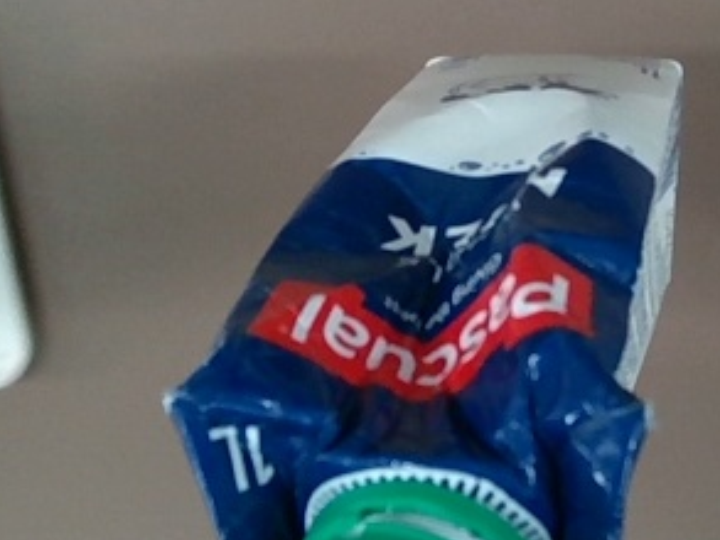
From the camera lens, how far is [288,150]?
1.631 feet

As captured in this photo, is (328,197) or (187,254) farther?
(187,254)

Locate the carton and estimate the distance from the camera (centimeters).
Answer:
(448, 320), 13.0 centimeters

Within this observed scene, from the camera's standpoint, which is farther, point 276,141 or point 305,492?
point 276,141

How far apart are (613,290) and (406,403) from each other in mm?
32

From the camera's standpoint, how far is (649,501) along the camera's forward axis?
1.803ft

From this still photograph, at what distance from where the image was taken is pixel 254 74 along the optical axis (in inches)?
19.03

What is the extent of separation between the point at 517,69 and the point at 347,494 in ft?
0.502

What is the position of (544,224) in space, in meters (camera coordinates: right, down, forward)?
(0.027, -0.007, 0.138)

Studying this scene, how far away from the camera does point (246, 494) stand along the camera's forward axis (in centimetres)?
11.6

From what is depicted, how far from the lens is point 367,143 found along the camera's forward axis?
179 mm

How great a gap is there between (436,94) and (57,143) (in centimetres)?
35.2

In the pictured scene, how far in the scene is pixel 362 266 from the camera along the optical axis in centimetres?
13.9

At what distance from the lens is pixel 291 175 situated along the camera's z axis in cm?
50.3

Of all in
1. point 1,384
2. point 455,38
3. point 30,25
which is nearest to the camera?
point 455,38

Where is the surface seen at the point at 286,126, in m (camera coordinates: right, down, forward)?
(-0.036, -0.074, 0.492)

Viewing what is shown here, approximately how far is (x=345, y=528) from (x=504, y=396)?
0.92 inches

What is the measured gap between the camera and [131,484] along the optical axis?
60.4 cm
